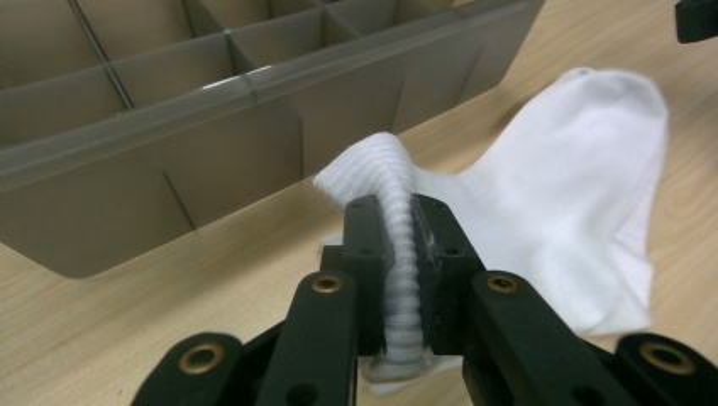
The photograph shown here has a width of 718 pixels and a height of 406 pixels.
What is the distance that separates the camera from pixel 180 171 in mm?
140

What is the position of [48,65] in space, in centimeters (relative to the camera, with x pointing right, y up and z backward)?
(-18.1, 8.0, -21.1)

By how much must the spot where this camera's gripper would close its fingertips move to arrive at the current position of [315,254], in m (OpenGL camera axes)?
(-0.031, -0.017, -0.063)

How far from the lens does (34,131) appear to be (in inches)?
6.52

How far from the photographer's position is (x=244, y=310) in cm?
15.9

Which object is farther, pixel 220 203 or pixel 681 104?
pixel 681 104

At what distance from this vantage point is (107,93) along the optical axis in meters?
0.172

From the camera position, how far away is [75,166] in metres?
0.104

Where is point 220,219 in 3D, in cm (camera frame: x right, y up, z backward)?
(-6.9, -0.8, -18.2)

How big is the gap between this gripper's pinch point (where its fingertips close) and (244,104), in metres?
0.064

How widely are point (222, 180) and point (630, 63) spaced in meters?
0.338

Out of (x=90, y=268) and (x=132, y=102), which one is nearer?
(x=90, y=268)

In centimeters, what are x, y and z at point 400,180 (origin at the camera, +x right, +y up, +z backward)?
(1.2, 0.7, -10.6)

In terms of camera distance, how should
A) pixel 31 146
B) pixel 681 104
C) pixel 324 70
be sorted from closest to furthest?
1. pixel 31 146
2. pixel 324 70
3. pixel 681 104

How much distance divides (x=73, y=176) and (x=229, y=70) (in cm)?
11.1

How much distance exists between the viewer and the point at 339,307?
0.063 m

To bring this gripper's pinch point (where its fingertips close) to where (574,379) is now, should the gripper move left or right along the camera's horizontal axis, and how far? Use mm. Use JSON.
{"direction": "right", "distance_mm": 19}

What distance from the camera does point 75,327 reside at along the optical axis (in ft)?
0.486

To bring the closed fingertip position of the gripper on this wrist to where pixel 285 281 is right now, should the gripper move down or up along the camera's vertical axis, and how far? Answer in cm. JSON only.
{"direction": "down", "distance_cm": 2.9}

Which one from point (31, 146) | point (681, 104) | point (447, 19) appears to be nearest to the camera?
point (31, 146)

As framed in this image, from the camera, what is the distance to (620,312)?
16.6cm

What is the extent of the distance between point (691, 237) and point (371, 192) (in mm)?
209

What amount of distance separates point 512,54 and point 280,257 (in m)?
0.195

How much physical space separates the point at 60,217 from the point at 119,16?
153 mm

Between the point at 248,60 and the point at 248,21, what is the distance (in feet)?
0.340

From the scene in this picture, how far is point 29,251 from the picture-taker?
12.9cm
